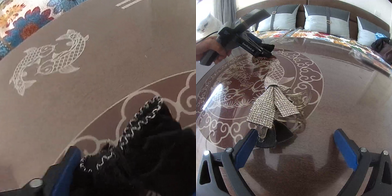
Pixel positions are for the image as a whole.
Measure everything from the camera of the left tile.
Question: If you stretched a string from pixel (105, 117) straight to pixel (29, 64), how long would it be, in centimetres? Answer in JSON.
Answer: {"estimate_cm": 13.3}

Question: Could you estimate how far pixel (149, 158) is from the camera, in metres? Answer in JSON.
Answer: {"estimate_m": 0.079}

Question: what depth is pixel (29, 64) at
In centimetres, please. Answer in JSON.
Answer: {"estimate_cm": 21.0}

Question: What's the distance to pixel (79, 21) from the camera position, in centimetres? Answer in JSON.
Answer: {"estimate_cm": 23.0}

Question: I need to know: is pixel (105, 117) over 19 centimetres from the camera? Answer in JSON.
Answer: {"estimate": false}

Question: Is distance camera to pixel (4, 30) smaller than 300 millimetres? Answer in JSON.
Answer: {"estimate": false}

